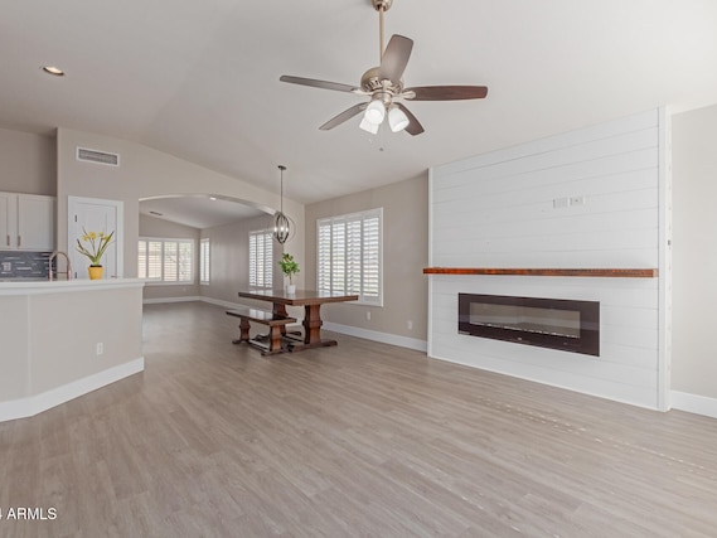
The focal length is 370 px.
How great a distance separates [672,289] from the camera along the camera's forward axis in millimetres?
3249

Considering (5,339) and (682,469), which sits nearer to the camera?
(682,469)

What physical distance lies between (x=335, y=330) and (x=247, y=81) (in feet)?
15.1

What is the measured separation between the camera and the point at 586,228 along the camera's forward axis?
364 cm

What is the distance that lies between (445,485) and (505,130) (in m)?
3.44

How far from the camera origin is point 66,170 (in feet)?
18.3

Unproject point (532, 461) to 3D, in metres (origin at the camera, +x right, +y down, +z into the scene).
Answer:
(1.14, 1.26, 2.37)

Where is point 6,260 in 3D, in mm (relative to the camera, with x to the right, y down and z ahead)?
(-5208, -132, 5674)

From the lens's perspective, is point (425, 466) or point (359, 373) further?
point (359, 373)

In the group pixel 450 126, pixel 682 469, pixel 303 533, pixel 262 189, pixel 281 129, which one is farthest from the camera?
pixel 262 189

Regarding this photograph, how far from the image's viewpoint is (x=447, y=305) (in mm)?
4961

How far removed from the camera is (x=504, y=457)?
2.43 metres

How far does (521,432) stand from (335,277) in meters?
4.76

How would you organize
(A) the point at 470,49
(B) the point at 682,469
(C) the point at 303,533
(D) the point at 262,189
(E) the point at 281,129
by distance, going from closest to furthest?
(C) the point at 303,533 → (B) the point at 682,469 → (A) the point at 470,49 → (E) the point at 281,129 → (D) the point at 262,189

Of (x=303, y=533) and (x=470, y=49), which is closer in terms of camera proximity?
(x=303, y=533)

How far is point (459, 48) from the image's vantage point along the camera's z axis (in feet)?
9.51

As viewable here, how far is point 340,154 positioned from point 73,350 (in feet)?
12.5

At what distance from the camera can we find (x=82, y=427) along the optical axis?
294 centimetres

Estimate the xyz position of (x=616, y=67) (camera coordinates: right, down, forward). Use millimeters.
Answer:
(2014, -1569, 2810)

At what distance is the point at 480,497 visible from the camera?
2.03 meters

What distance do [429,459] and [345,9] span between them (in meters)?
3.23

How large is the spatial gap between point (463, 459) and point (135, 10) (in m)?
4.26

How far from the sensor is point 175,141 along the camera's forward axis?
5862mm
